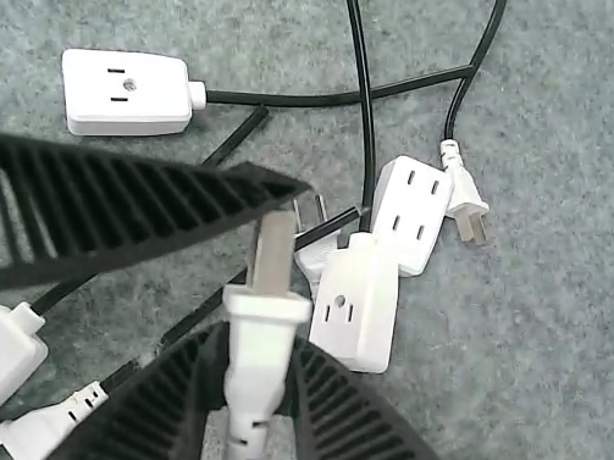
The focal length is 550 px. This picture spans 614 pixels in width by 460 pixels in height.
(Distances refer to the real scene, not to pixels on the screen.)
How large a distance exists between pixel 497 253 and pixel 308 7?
15.2cm

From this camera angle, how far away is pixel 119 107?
8.72 inches

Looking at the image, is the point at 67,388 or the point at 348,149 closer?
the point at 67,388

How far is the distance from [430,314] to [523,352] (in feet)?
0.160

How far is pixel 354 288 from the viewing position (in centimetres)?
22.6

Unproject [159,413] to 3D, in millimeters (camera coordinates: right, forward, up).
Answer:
(-26, 97, -33)

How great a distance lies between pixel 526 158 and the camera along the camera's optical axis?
28.7cm

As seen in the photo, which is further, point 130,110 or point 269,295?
point 130,110

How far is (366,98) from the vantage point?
0.878ft

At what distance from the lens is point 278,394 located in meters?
0.108

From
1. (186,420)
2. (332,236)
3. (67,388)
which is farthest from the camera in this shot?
(332,236)

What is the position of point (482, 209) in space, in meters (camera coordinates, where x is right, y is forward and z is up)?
(0.083, 0.263, 0.010)

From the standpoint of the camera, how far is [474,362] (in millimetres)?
255

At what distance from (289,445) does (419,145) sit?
154 mm

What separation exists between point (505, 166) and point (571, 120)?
4.9 cm

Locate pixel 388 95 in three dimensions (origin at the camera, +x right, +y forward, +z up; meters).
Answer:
(0.040, 0.276, 0.066)

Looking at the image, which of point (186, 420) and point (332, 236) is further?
point (332, 236)

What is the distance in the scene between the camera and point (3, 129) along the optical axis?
228mm

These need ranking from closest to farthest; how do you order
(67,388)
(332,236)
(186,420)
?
(186,420) → (67,388) → (332,236)

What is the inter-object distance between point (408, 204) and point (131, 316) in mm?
129

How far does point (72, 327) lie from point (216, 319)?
0.189 feet

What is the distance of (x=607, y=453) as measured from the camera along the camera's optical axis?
10.18 inches

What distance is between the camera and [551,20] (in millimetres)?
310
